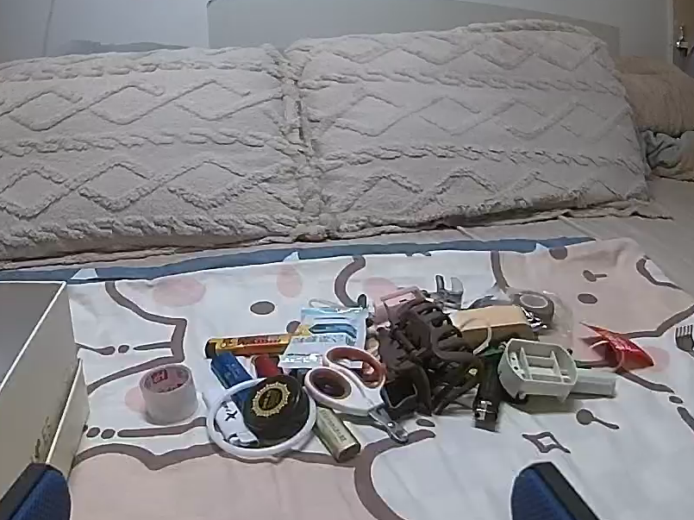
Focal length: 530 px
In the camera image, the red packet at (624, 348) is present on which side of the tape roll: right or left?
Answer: right
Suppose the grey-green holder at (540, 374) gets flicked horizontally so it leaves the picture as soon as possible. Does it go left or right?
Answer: right
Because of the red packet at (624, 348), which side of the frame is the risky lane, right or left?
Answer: right
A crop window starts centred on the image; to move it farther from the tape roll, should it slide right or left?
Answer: right
